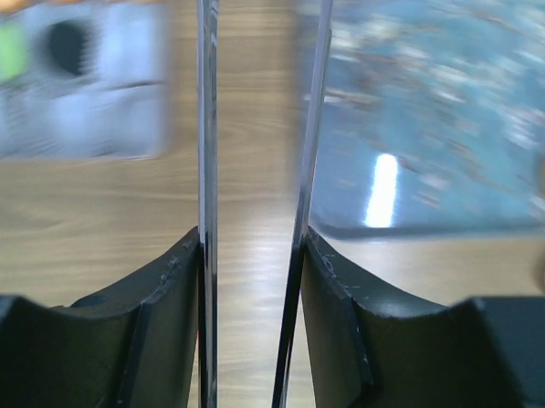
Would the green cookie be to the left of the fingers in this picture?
yes

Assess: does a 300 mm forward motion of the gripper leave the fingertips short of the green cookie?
no

